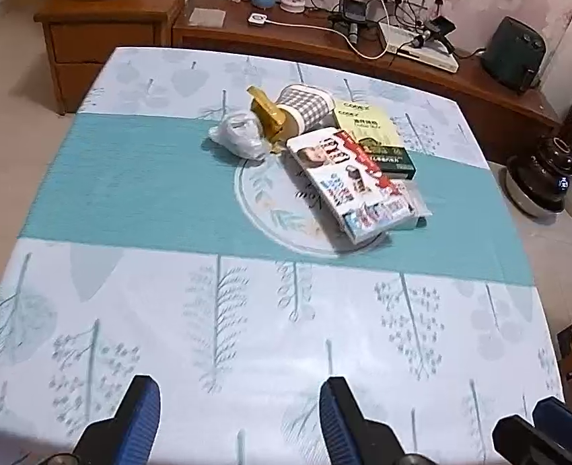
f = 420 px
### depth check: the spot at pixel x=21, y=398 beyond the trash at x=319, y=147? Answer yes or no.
no

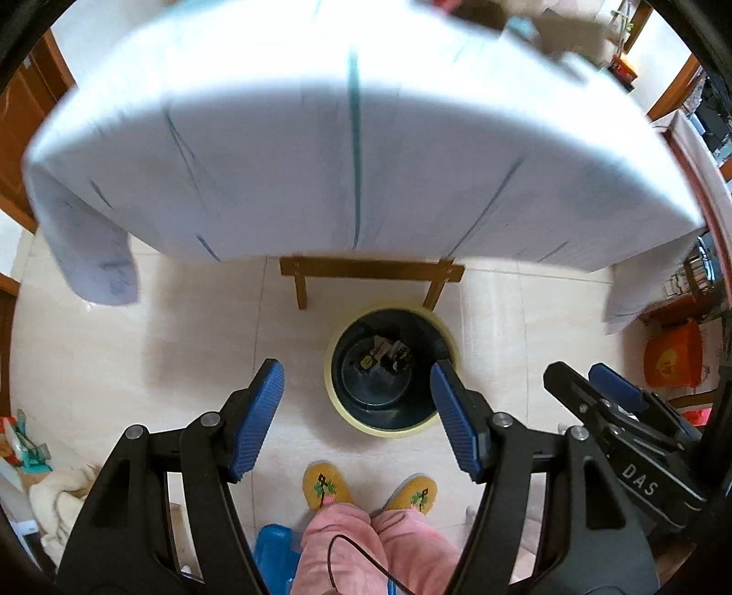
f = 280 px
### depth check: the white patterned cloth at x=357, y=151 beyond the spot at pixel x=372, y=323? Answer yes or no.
no

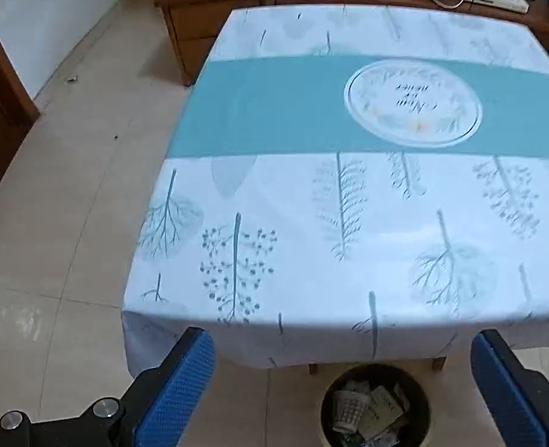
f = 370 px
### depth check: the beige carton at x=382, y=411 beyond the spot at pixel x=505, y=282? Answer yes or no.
yes

